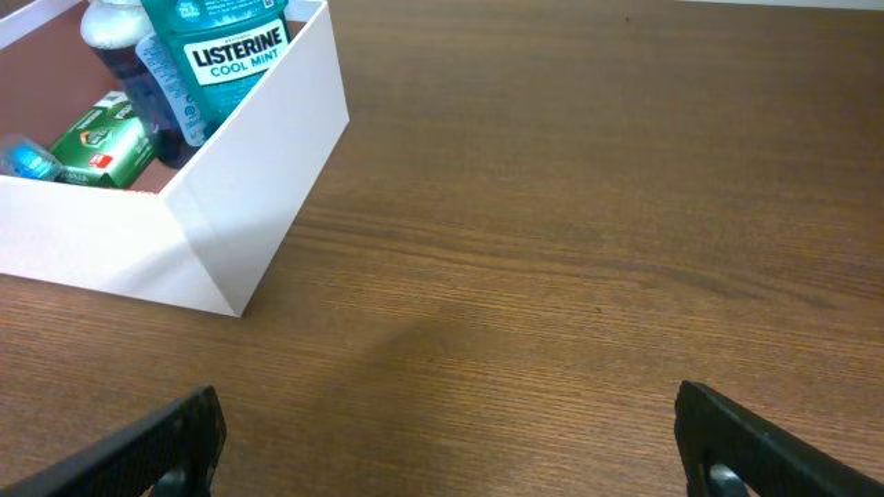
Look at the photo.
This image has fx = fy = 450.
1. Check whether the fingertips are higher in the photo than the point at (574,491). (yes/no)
Yes.
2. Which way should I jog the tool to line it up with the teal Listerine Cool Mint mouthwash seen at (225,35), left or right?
Left.
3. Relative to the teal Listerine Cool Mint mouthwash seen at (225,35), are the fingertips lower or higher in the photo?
Lower.
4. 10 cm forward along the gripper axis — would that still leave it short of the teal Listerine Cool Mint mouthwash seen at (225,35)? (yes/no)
Yes.
